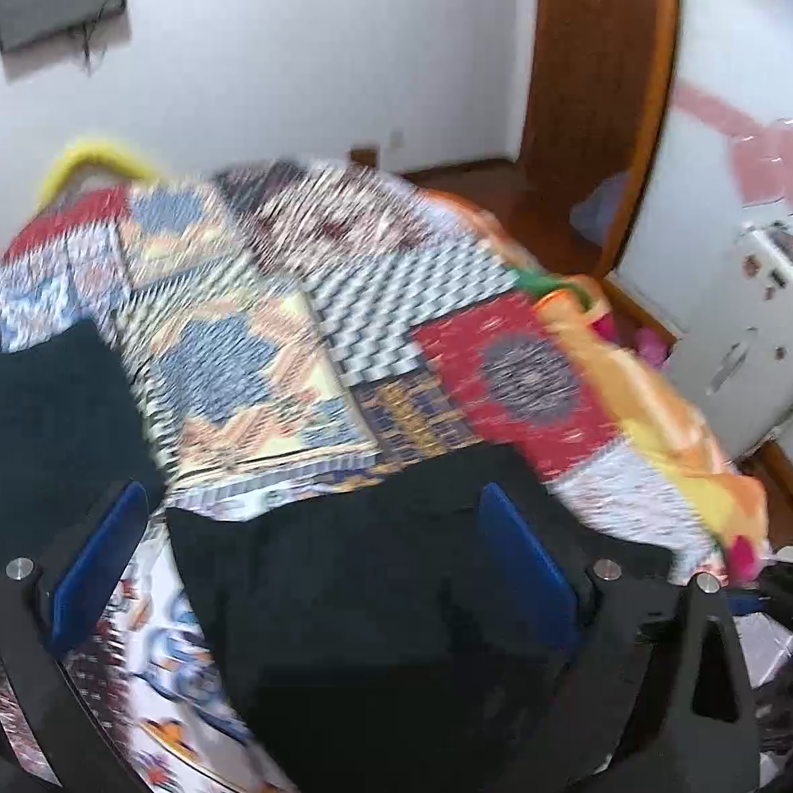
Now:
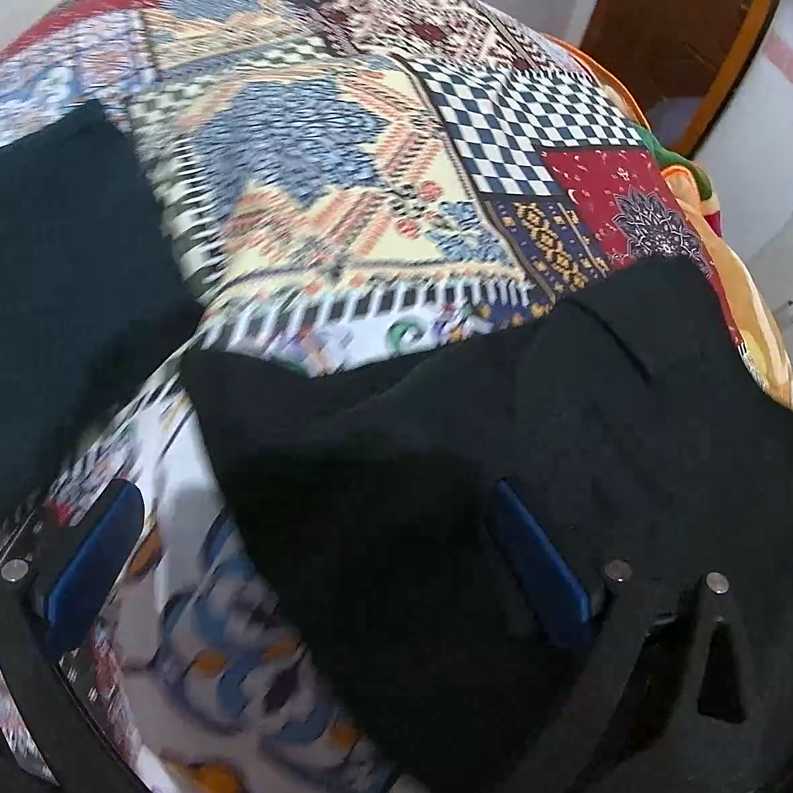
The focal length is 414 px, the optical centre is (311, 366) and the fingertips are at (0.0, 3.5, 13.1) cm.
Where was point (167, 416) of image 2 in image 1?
[154, 546]
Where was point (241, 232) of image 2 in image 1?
[185, 445]
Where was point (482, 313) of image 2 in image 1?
[328, 479]
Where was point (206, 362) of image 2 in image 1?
[176, 511]
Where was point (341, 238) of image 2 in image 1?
[241, 445]
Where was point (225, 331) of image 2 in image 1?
[178, 502]
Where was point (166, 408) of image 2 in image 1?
[152, 542]
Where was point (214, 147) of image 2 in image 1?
[170, 376]
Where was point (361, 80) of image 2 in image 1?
[266, 310]
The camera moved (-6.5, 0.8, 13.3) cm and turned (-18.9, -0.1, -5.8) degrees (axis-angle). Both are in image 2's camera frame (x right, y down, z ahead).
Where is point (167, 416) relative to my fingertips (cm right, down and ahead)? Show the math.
Same point in image 1: (154, 546)
Lens distortion: too large to triangulate
Depth ≈ 13.7 cm
Right of the camera ≈ -5.0 cm
Down from the camera ≈ 1.8 cm
Offset = (right, down, depth) - fingertips = (-5.0, 1.8, 13.7) - (0.0, 3.5, 13.1) = (-5.0, -1.7, 0.6) cm
If I closed now, would that point be between the fingertips? maybe
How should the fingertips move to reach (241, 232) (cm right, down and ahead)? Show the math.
Same point in image 1: (185, 445)
Lens distortion: too large to triangulate
Depth ≈ 16.2 cm
Right of the camera ≈ -2.9 cm
Down from the camera ≈ -5.5 cm
Offset = (right, down, depth) - fingertips = (-2.9, -5.5, 16.2) - (0.0, 3.5, 13.1) = (-2.9, -9.0, 3.1) cm
If I closed now, would that point be between the fingertips? no
